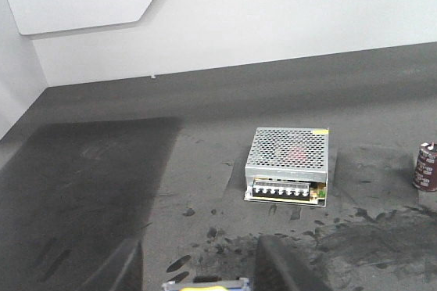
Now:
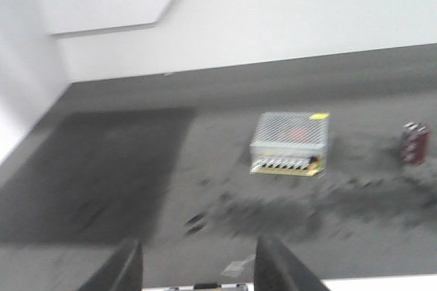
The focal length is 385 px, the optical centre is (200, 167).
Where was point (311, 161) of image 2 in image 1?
[313, 187]
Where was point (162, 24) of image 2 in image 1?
[145, 23]
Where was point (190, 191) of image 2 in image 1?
[173, 225]
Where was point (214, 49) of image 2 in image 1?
[202, 49]
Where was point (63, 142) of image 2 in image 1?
[32, 161]
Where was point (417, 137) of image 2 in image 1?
[436, 159]
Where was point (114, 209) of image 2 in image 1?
[83, 249]
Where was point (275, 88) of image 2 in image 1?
[269, 94]
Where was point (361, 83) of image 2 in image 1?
[364, 88]
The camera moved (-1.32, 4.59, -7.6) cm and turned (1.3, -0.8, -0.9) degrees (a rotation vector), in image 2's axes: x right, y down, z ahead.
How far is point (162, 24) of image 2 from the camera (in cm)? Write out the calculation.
Match in image 1: (145, 23)
Lens distortion: small
Without the rotation = (145, 23) rotated by (-1.3, 0.8, 0.9) degrees = (153, 32)
Shift in x = 153 − 162 = -9 px, too small to triangulate
Depth by eye ≈ 94.7 cm
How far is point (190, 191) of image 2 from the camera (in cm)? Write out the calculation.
Match in image 1: (173, 225)
Lens distortion: small
Without the rotation = (173, 225) rotated by (-1.3, 0.8, 0.9) degrees = (177, 234)
Shift in y = 234 − 191 = 43 px
Pixels from centre = 234 − 167 = 67 px
Depth = (focal length × move down − pixels from centre × move ahead) / shift = (385 × 4.59 − 67 × (-7.6)) / 43 = (1767.15 − (-509.2)) / 43 = 2276.35 / 43 = 52.9 cm
